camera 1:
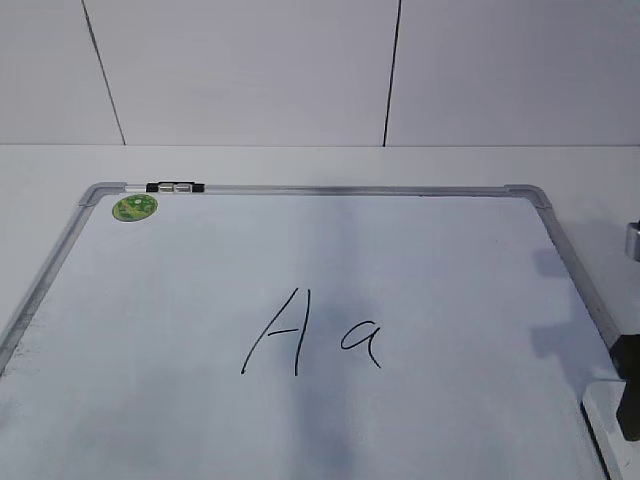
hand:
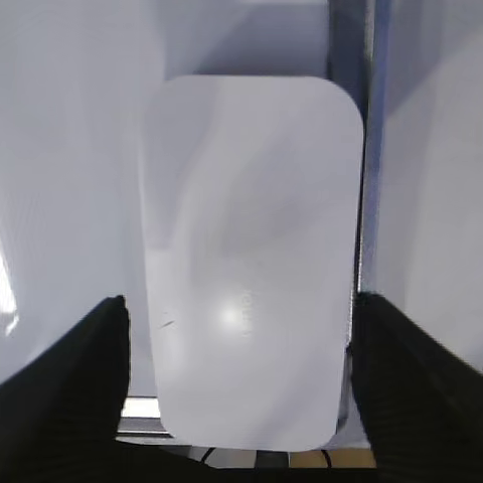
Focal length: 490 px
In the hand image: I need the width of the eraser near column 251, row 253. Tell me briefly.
About 2.5 in across.
